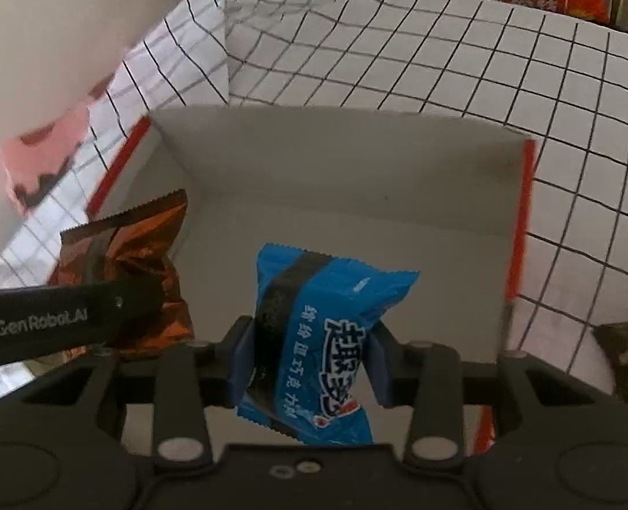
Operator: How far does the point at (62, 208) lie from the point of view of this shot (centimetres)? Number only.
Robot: 41.6
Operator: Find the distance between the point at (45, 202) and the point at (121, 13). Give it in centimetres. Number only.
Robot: 36.1
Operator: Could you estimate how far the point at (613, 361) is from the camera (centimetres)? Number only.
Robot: 21.6
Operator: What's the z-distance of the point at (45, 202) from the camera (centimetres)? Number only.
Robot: 41.6
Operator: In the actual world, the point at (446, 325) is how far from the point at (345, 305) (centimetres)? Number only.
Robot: 17.3
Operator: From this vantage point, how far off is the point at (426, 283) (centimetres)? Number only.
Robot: 28.8
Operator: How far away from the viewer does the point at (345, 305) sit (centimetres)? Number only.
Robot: 12.0
